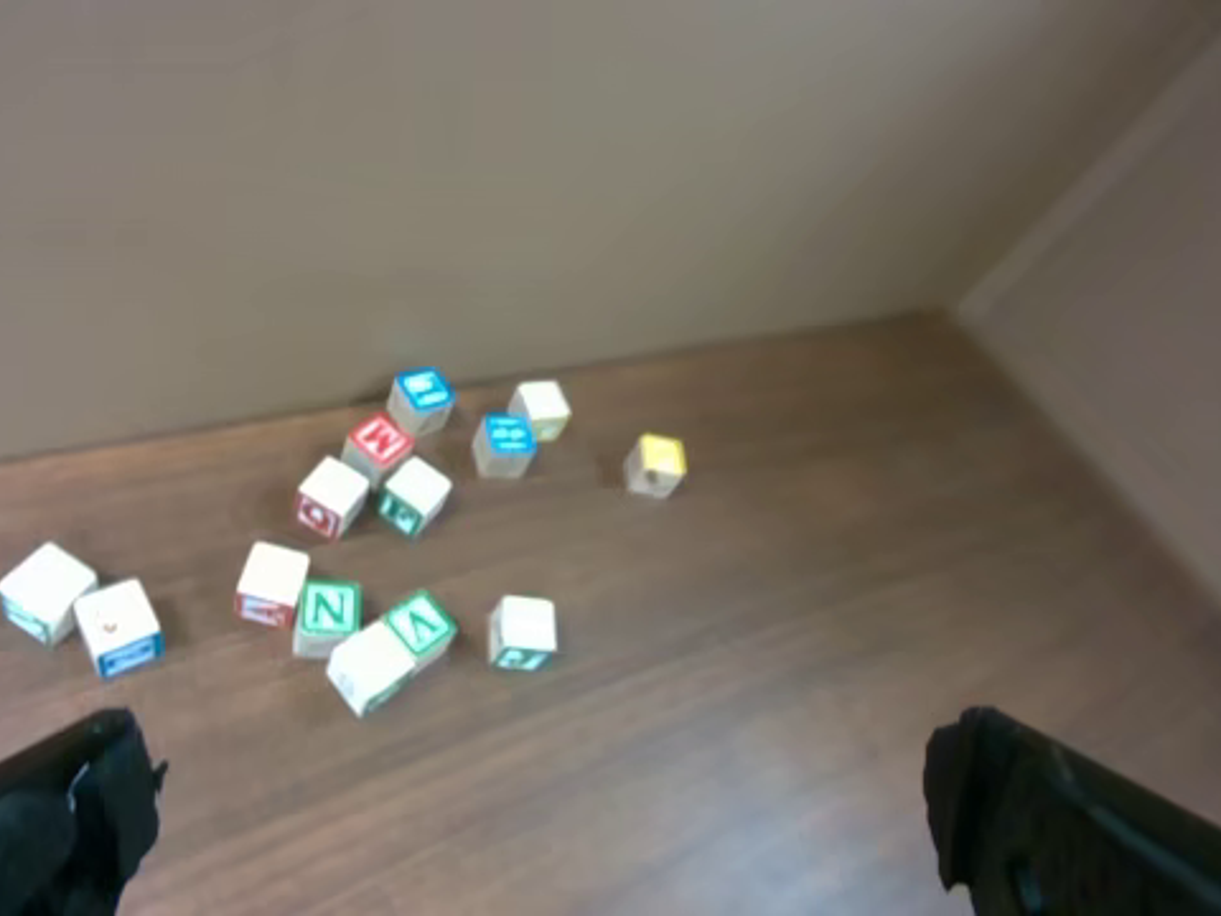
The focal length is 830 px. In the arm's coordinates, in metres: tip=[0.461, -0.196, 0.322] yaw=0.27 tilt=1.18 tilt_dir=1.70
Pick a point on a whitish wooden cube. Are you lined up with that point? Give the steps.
Whitish wooden cube: at (52, 581)
Spot straight below the gripper: below the image
Error right in the image: about -0.147 m
Error up in the image: about 0.168 m
Image right, in the arm's axes = (cos(yaw), sin(yaw)) = (cos(0.27), sin(0.27)) = (0.964, 0.267)
Image up, in the arm's axes = (-sin(yaw), cos(yaw)) = (-0.267, 0.964)
Move = error right * image right + error up * image up = -0.147 * (0.964, 0.267) + 0.168 * (-0.267, 0.964) = (-0.187, 0.123) m
Goal = tip + move = (0.461, -0.196) + (-0.187, 0.123) = (0.274, -0.073) m
Distance to move = sqrt((-0.187)^2 + 0.123^2) = 0.224 m
Lined up (within 0.02 m)? 0.224 >= 0.02, so no
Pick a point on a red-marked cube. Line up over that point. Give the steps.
Red-marked cube: at (380, 444)
Spot straight below the gripper: below the image
Error right in the image: about -0.010 m
Error up in the image: about 0.291 m
Image right, in the arm's axes = (cos(yaw), sin(yaw)) = (cos(0.27), sin(0.27)) = (0.964, 0.267)
Image up, in the arm's axes = (-sin(yaw), cos(yaw)) = (-0.267, 0.964)
Move = error right * image right + error up * image up = -0.010 * (0.964, 0.267) + 0.291 * (-0.267, 0.964) = (-0.087, 0.278) m
Goal = tip + move = (0.461, -0.196) + (-0.087, 0.278) = (0.374, 0.082) m
Distance to move = sqrt((-0.087)^2 + 0.278^2) = 0.291 m
Lined up to begin with (within 0.02 m)? 0.291 >= 0.02, so no
